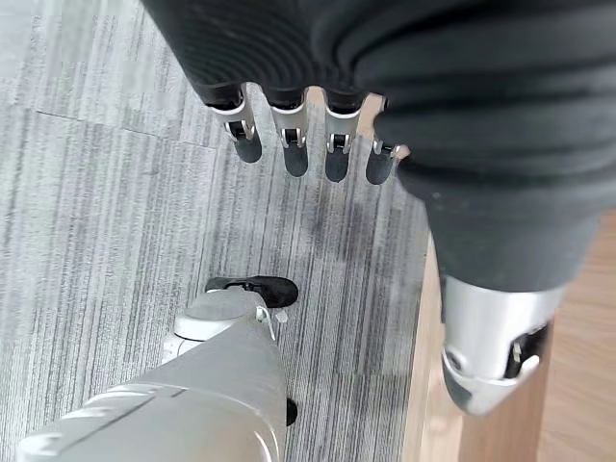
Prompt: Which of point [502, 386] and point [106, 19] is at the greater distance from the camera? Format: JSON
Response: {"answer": "point [106, 19]"}

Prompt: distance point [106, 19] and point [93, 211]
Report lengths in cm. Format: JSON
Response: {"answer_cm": 36.5}

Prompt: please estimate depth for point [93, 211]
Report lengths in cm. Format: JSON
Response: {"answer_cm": 56.3}

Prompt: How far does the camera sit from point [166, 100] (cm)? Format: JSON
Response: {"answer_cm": 59.3}

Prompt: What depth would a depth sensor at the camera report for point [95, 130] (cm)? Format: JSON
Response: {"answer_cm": 56.4}

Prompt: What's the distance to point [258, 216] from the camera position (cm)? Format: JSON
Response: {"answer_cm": 63.3}

